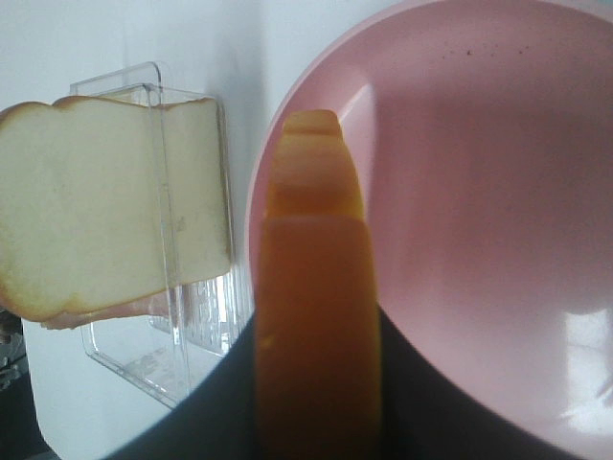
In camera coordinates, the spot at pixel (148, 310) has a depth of thirty-six centimetres.
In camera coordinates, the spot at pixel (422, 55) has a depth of eighteen centimetres.
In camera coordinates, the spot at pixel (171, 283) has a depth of twenty-six centimetres.
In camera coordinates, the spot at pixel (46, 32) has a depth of forty-five centimetres.
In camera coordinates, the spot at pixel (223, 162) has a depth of twenty-nine centimetres.
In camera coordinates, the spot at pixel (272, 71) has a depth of twenty-five centimetres.
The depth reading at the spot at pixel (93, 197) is twenty-two centimetres.
